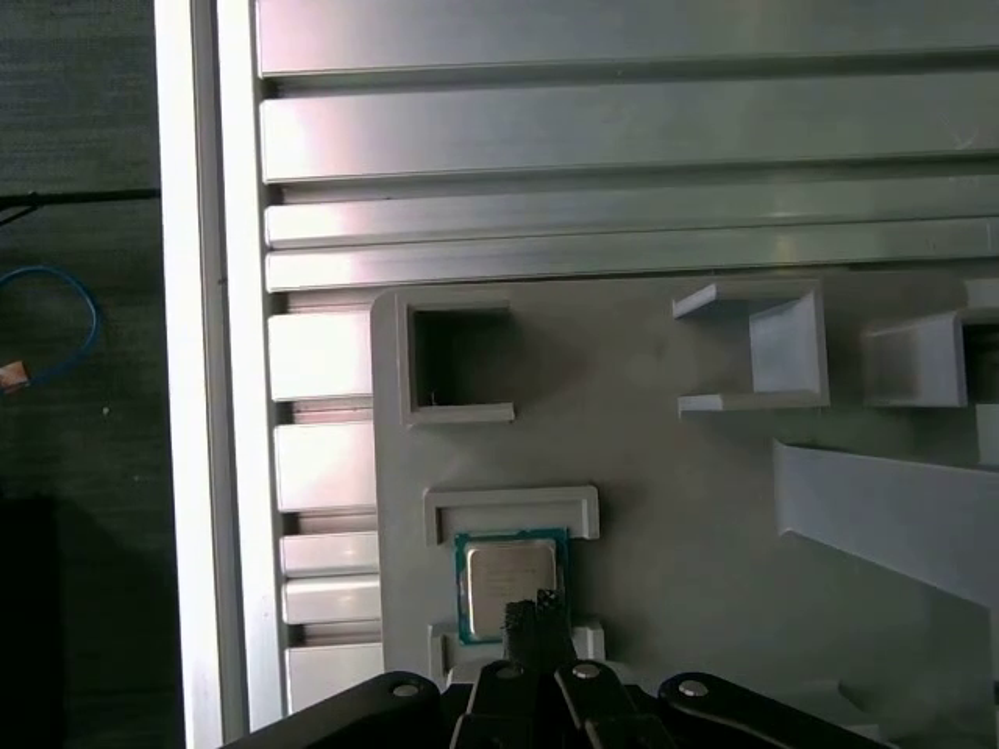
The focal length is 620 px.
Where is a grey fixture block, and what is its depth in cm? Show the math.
Location: (782, 311)
Endpoints: (747, 280), (753, 409)
Apparent size = √((753 − 747)² + (409 − 280)²) = 129 px
Physical size ≈ 3.9 cm
Depth = focal length × physical size ÷ apparent size = 620 × 3.9 ÷ 129 = 18.7 cm
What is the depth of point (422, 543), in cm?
21.5
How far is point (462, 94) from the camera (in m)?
0.227
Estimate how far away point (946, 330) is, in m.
0.185
